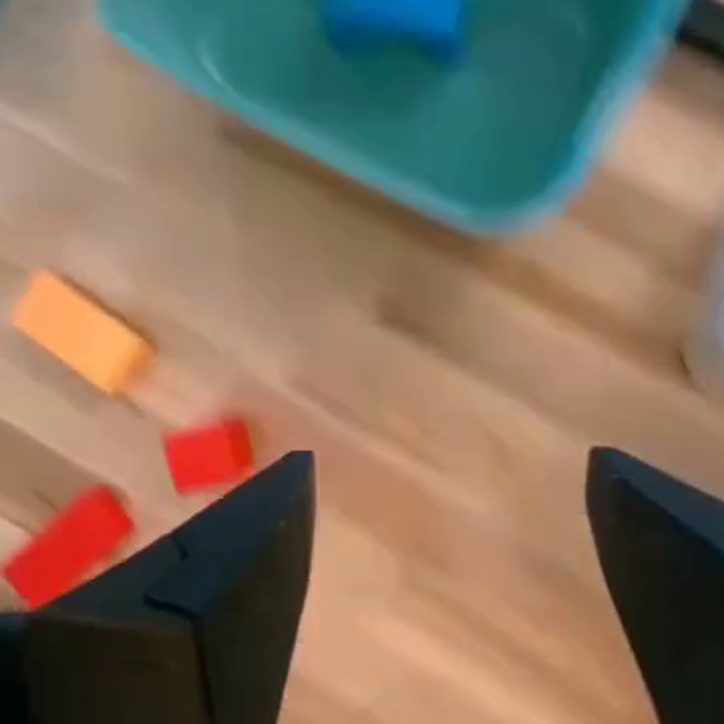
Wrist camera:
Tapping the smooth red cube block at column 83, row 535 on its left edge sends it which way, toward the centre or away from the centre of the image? toward the centre
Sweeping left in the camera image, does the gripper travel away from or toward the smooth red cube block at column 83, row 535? toward
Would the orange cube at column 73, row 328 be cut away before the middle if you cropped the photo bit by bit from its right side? no
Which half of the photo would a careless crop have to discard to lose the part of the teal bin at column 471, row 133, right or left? right
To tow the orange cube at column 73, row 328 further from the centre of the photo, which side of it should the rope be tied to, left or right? left
